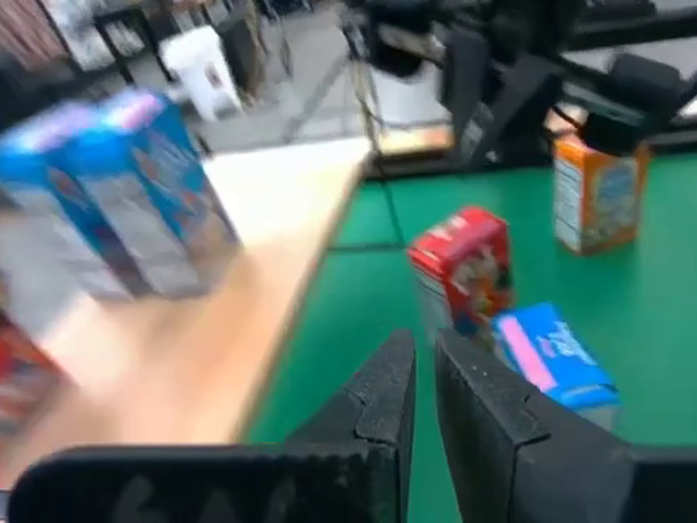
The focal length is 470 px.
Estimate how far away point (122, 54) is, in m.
3.65
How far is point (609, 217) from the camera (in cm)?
47.2
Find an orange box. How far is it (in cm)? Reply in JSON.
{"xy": [598, 179], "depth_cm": 44.3}
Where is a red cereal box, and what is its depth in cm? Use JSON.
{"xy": [459, 253], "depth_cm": 35.1}
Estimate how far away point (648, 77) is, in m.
0.25
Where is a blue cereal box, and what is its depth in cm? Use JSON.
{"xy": [31, 157], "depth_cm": 28.5}
